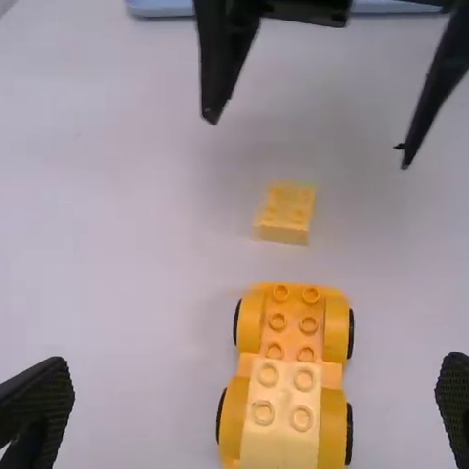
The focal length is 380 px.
Query: If someone wrongly assumed the loose block at (285, 212) and the pale yellow block at (281, 422) were equally far from the camera, would they underestimate or overestimate how big the loose block at (285, 212) is compared with the pale yellow block at (281, 422)?
Result: underestimate
Query: In a depth visualization where nearer surfaces are drawn brighter, which would appear darker, the pale yellow block at (281, 422) or the loose block at (285, 212)?
Result: the loose block
